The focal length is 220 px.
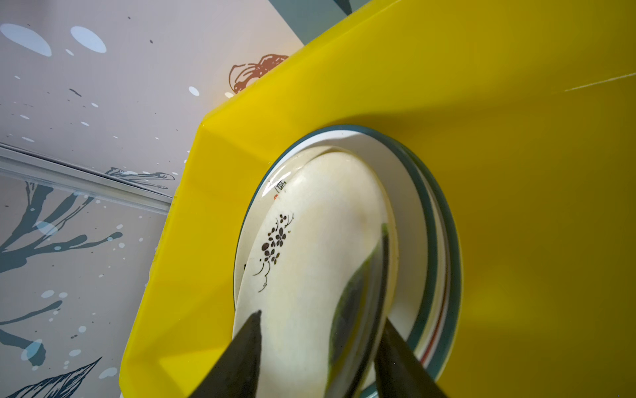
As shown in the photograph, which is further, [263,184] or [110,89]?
[110,89]

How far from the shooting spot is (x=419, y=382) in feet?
0.197

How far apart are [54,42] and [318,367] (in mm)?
321

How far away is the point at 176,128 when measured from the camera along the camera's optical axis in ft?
0.965

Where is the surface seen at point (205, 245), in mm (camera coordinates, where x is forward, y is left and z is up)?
(240, 120, -50)

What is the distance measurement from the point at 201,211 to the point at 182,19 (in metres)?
0.159

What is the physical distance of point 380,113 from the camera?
171 mm

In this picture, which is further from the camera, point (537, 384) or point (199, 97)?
point (199, 97)

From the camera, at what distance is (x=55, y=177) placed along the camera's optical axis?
43.0cm

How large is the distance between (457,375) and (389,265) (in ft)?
0.300

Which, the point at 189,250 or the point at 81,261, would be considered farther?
the point at 81,261

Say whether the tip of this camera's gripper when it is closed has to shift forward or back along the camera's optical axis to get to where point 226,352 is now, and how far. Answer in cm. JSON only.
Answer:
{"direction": "back", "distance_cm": 2.4}

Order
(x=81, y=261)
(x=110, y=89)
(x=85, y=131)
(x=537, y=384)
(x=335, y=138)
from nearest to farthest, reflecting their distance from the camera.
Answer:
(x=537, y=384), (x=335, y=138), (x=110, y=89), (x=85, y=131), (x=81, y=261)

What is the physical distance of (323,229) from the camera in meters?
0.129

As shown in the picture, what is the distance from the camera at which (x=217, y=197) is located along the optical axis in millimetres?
253

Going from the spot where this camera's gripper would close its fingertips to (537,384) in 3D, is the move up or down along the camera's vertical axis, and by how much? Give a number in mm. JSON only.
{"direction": "down", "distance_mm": 32}

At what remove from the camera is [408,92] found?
14.8 centimetres

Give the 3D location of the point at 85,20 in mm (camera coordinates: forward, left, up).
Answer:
(176, 184, 130)

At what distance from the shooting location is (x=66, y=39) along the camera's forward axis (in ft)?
0.633

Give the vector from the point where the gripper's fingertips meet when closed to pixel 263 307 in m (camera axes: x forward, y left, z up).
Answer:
(0.047, 0.033, -0.016)

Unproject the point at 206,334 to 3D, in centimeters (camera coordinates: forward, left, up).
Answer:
(23.0, 11.4, -13.4)

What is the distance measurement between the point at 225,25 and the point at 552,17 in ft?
0.626

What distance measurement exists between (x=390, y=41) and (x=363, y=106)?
0.050m

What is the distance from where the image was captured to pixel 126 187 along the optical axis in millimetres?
498

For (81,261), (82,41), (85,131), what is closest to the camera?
(82,41)

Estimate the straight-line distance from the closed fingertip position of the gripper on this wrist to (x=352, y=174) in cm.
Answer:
7.1

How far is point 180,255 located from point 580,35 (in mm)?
311
